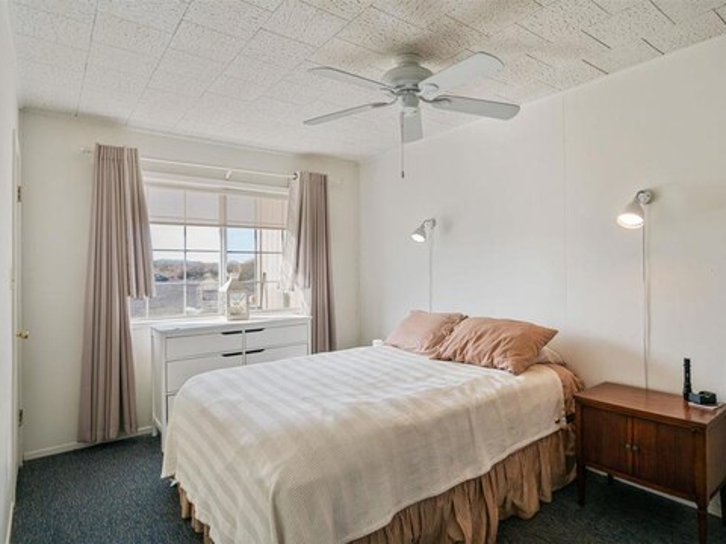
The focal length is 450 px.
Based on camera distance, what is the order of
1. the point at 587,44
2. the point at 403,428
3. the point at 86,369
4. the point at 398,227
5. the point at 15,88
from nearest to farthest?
the point at 403,428 < the point at 587,44 < the point at 15,88 < the point at 86,369 < the point at 398,227

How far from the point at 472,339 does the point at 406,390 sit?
0.85 metres

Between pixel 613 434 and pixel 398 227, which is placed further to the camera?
pixel 398 227

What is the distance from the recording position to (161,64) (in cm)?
258

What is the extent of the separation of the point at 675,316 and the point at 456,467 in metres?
1.49

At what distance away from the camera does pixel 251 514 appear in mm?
1578

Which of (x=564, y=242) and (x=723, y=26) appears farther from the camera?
(x=564, y=242)

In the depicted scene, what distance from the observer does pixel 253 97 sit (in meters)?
3.02

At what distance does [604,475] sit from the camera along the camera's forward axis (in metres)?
2.66

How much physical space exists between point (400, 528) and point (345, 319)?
3.01m

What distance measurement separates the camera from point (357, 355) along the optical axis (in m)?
3.14

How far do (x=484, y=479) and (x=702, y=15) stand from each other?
2407 mm

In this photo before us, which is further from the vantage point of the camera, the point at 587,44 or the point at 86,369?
the point at 86,369

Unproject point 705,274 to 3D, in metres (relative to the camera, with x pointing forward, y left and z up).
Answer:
(2.20, -1.81, -0.01)

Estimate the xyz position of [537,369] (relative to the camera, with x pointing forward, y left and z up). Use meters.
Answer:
(2.60, -1.06, -0.59)

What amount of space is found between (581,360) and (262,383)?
1971 mm

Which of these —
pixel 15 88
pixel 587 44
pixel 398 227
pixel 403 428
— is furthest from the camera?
pixel 398 227

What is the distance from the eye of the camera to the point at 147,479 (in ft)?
9.61

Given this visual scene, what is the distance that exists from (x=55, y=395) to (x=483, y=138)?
3.69 m

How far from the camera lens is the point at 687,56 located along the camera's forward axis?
7.36ft

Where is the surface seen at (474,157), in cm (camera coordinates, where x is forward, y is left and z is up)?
(349, -90, 91)

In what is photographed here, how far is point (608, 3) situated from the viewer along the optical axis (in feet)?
6.12

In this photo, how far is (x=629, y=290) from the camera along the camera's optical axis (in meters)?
2.50
